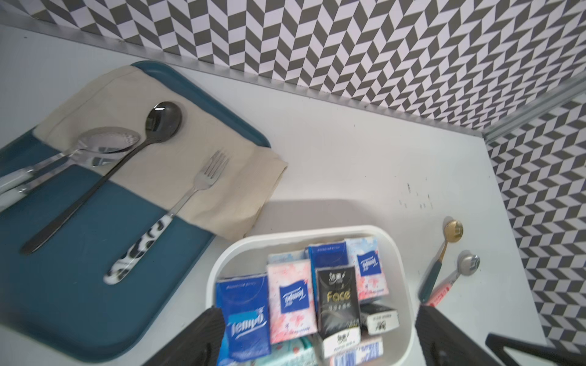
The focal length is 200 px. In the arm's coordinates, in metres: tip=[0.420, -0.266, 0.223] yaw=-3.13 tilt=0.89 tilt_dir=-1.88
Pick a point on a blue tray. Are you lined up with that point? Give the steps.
Blue tray: pixel (79, 285)
Where the gripper would land if it went straight down: (257, 289)
Offset right in the image ≈ -0.177 m
Offset up in the image ≈ 0.005 m
Image right, in the arm's axes = (cos(yaw), sin(yaw)) = (cos(-3.13), sin(-3.13)) = (-1.000, -0.012)
Image up, in the arm's axes = (-sin(yaw), cos(yaw)) = (0.012, -1.000)
Move = offset right × image right + offset up × image up = -0.177 × (-1.000, -0.012) + 0.005 × (0.012, -1.000) = (0.177, -0.003) m
Target = tip + move = (0.420, -0.266) + (0.177, -0.003) = (0.597, -0.269) m
Length of the move = √(0.177² + (-0.003)²) = 0.177 m
Lined up (within 0.02 m)? 0.177 ≥ 0.02, so no
